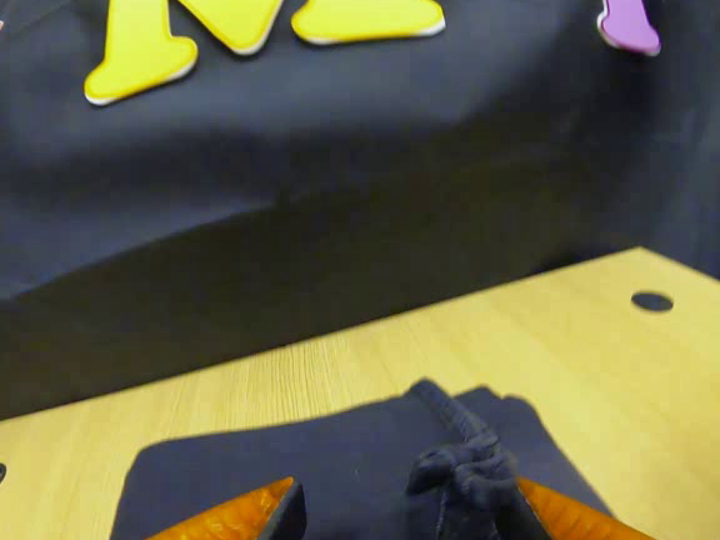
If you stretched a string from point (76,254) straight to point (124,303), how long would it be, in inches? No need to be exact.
3 inches
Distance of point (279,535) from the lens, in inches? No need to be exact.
4 inches
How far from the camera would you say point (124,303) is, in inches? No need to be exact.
14 inches
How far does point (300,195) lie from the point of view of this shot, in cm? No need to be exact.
35 centimetres
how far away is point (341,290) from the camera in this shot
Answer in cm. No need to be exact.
41 centimetres
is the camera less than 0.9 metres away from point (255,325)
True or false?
true
